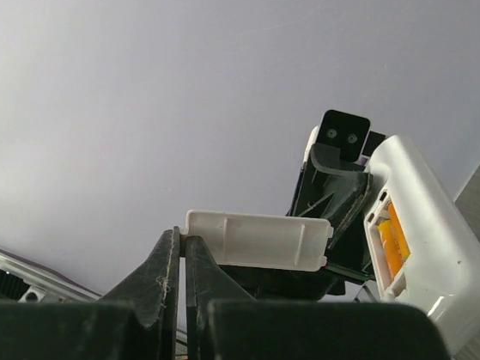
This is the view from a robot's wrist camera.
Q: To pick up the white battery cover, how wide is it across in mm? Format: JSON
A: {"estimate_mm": 21}
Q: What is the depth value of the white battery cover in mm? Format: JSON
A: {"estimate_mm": 142}
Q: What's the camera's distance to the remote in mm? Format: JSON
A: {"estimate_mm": 134}
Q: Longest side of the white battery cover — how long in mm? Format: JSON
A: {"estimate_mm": 53}
